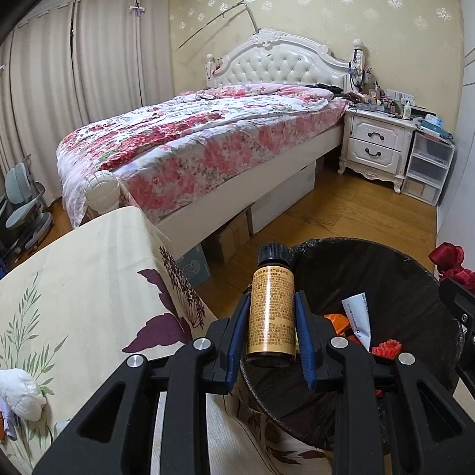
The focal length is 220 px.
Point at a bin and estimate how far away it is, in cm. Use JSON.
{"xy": [333, 269], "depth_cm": 31.7}
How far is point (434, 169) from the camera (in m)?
1.26
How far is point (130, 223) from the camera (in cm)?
24.5
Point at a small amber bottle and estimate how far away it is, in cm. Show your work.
Position in the image: (272, 320)
Endpoints: (250, 305), (293, 305)
Span in pixels = 293 - 250 = 43 px
Physical span ≈ 2.1 cm
Depth = focal length · physical span / span in pixels = 220 · 2.1 / 43 = 10.7 cm
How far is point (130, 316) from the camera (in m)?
0.15
